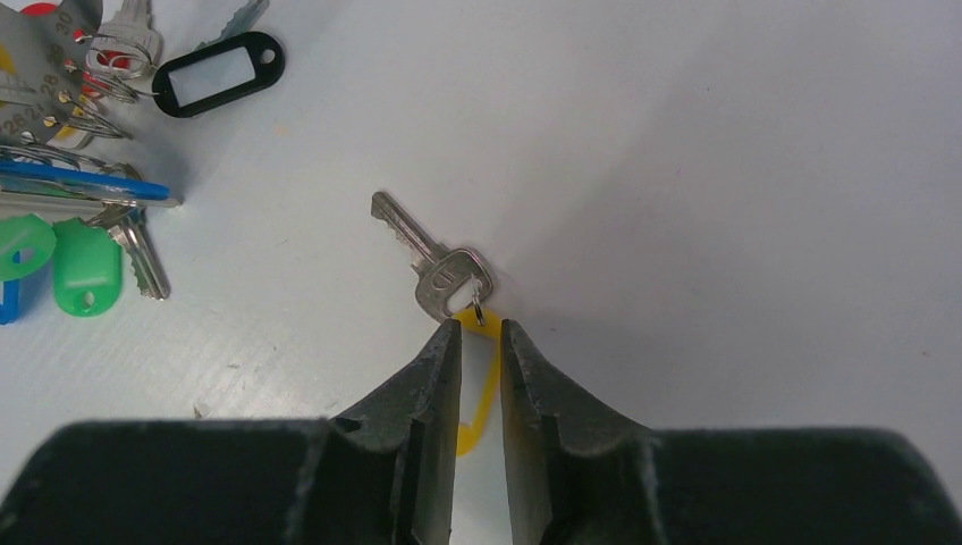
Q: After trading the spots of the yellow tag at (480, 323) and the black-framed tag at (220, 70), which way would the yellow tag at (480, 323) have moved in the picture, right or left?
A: left
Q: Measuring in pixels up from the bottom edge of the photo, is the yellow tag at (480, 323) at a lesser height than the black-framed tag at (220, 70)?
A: yes
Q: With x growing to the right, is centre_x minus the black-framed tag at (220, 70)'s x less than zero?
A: no
